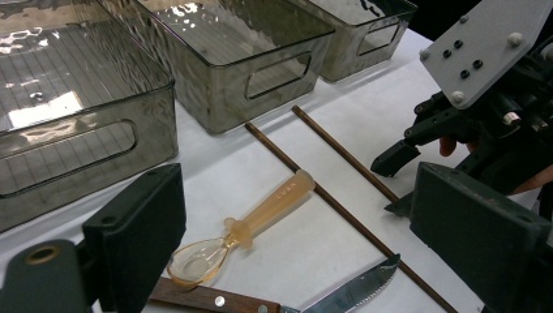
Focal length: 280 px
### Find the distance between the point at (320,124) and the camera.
30.7 cm

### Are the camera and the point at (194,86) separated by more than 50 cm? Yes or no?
no

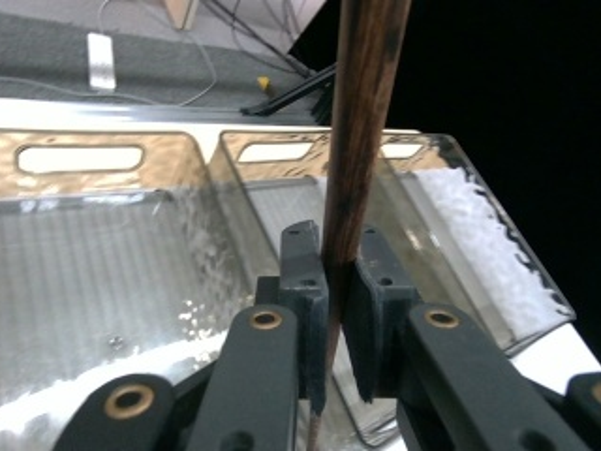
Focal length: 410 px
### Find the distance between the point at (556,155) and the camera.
109.2 cm

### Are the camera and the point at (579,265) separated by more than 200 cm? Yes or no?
no

